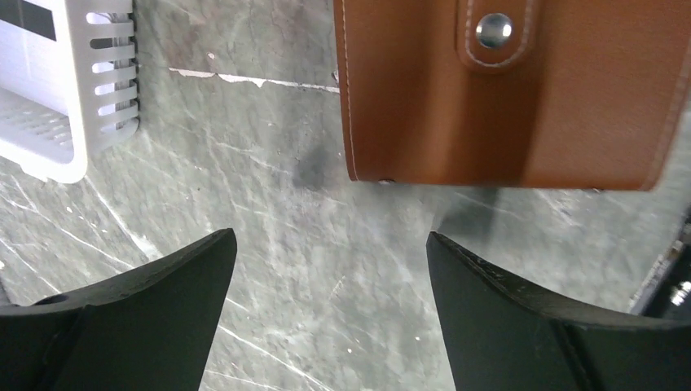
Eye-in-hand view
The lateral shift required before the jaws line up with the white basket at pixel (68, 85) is 10cm left.
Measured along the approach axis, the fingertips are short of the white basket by 4cm.
